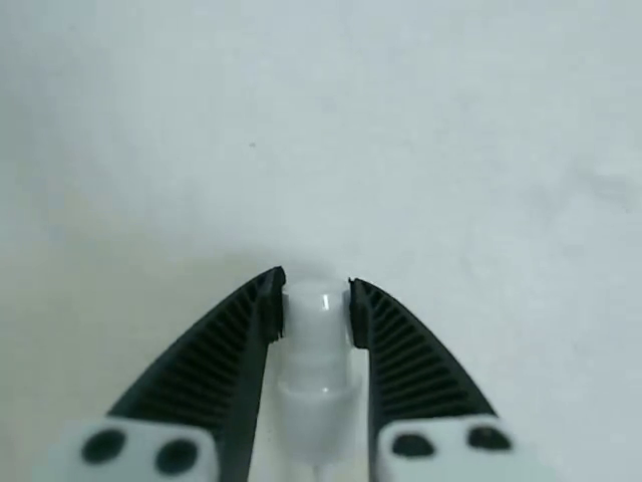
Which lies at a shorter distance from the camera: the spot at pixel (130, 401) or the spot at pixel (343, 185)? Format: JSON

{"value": "spot at pixel (130, 401)"}

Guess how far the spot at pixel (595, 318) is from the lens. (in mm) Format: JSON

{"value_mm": 155}

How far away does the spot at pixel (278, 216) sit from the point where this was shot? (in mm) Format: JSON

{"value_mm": 149}

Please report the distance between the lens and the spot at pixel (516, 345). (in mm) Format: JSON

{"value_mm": 154}

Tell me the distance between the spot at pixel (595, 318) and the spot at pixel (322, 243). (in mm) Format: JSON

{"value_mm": 97}

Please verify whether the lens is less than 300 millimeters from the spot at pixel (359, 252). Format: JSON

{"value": true}

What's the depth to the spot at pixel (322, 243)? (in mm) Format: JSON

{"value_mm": 150}

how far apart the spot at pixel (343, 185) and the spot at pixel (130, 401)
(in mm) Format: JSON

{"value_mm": 91}

